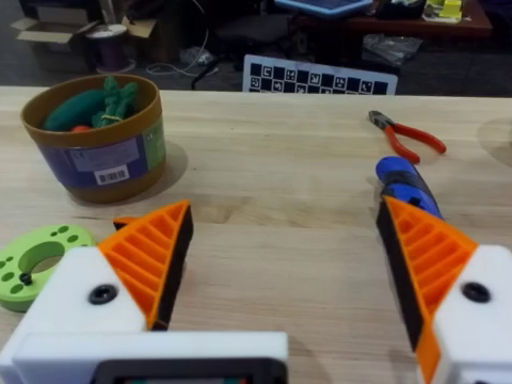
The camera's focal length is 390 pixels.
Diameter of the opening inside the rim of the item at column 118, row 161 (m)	0.137
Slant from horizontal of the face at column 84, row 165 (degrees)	86
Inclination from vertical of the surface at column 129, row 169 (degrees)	6
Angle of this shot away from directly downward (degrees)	51
